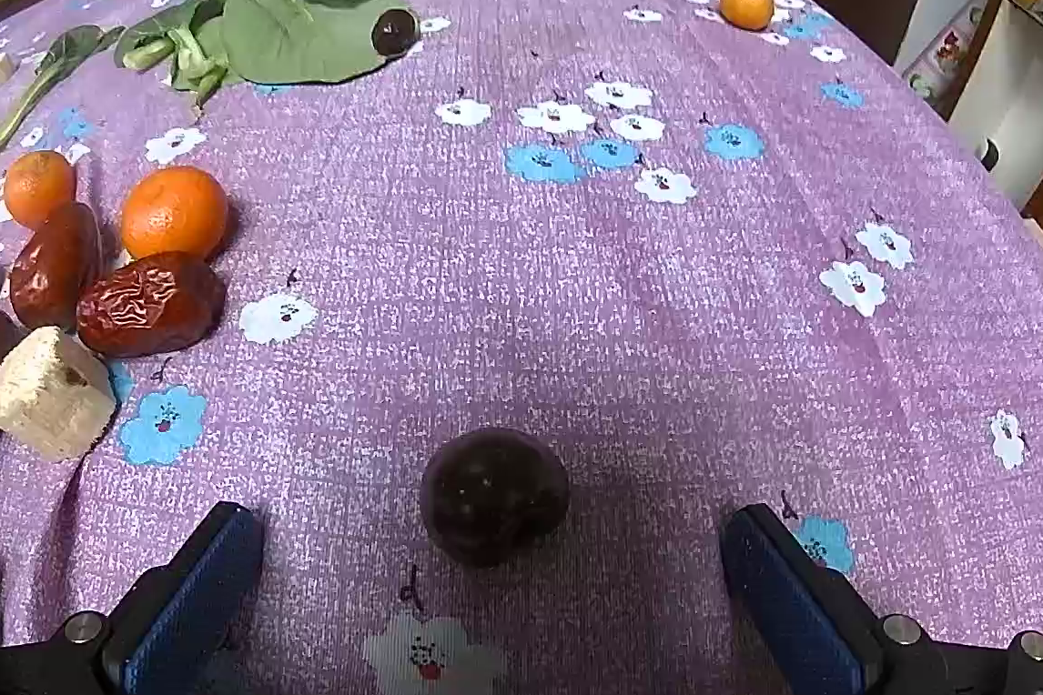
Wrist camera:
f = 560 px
(1) Slicing the image top to bottom at a point between the orange at (174, 209) and the dark round fruit at (492, 492), would the orange at (174, 209) be in the right or left half?
Solution: left
(2) If I put my fingers on the left side of the dark round fruit at (492, 492), from the camera's view, are they between the dark round fruit at (492, 492) and the orange at (174, 209)?
Solution: yes
